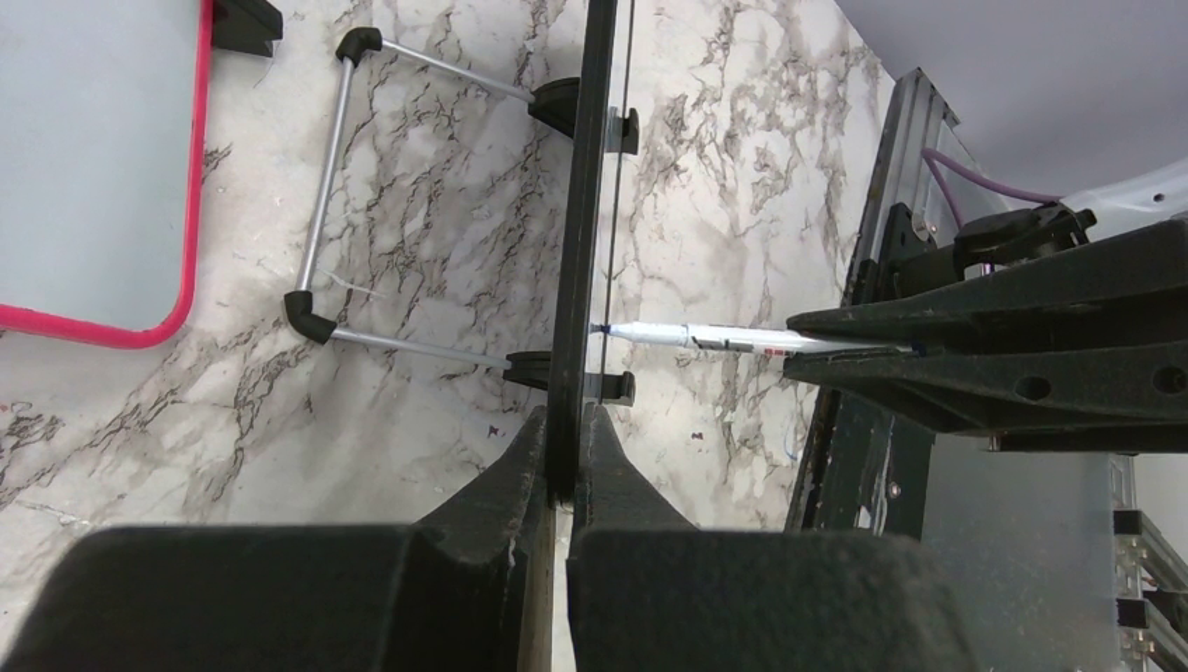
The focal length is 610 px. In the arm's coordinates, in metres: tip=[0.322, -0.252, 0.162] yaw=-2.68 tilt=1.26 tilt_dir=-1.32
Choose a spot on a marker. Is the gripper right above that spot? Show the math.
Marker: pixel (703, 336)
Where the gripper would land: (398, 477)
Error right in the picture ≈ 0.076 m
Error up in the picture ≈ 0.045 m
Picture right, in the arm's axes = (cos(yaw), sin(yaw)) = (cos(-2.68), sin(-2.68)) = (-0.895, -0.445)
Picture up, in the arm's axes = (-sin(yaw), cos(yaw)) = (0.445, -0.895)
Move = error right × picture right + error up × picture up = 0.076 × (-0.895, -0.445) + 0.045 × (0.445, -0.895) = (-0.048, -0.074) m
Goal = tip + move = (0.322, -0.252) + (-0.048, -0.074) = (0.274, -0.326) m
Distance to move = √((-0.048)² + (-0.074)²) = 0.088 m
Lined up (within 0.02 m)? 0.088 ≥ 0.02, so no
